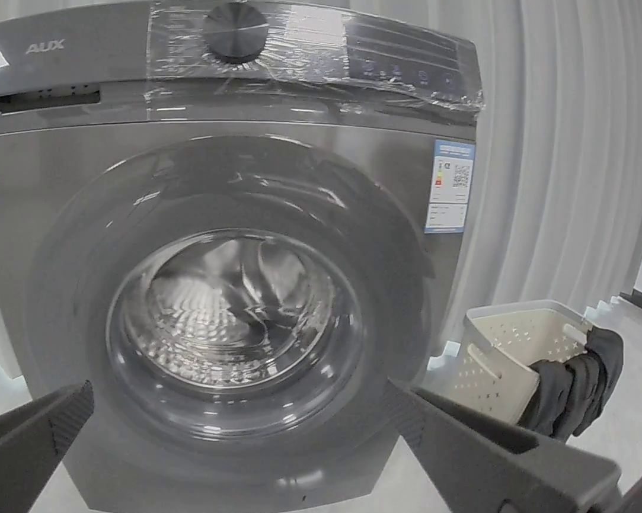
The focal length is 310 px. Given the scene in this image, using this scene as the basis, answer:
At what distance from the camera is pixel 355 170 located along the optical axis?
0.30 m

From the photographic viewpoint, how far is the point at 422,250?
0.34 meters

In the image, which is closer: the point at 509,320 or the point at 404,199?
the point at 404,199

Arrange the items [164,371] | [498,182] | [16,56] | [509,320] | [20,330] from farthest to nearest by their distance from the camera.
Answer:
1. [498,182]
2. [509,320]
3. [164,371]
4. [20,330]
5. [16,56]

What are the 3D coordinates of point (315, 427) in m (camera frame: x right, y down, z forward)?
(0.002, 0.243, 0.418)

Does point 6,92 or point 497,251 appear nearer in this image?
point 6,92

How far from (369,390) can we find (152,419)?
0.962ft

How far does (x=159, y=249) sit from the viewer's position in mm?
273

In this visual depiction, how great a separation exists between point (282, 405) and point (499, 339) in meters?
0.60

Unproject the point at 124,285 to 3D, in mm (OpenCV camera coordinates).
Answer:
(-199, 33, 276)

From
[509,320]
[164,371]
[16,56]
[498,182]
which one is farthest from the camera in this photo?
[498,182]

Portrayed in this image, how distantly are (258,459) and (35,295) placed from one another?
390 millimetres

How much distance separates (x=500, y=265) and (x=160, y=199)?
111.7cm

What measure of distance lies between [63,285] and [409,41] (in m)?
0.45

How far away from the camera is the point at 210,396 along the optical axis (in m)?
0.44

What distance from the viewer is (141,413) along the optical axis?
1.132 ft

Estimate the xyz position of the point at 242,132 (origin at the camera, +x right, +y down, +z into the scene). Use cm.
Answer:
(-6.9, -11.6, 26.8)

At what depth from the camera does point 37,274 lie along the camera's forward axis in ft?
0.72

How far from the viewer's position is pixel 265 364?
495 mm

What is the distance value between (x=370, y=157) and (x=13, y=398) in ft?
3.60

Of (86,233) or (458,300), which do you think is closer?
(86,233)

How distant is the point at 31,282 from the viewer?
21.8 centimetres

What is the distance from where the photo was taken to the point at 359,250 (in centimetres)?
32.8
